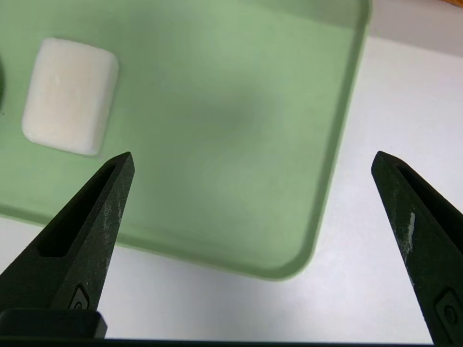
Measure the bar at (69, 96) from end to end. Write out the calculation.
Actual size ~ 8.6 cm
Edges: (56, 148), (83, 43)
Size in the image = sqrt((83 - 56)**2 + (148 - 43)**2) = 108 px
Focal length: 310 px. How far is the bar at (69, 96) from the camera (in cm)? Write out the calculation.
Distance from the camera = focal length * actual size / size in the image = 310 * 8.6 / 108 = 24.7 cm
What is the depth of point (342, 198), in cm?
27.3
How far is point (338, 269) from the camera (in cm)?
27.5
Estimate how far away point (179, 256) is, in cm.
27.3
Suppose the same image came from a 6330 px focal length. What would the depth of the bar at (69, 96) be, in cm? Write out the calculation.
Distance from the camera = focal length * actual size / size in the image = 6330 * 8.6 / 108 = 504.1 cm
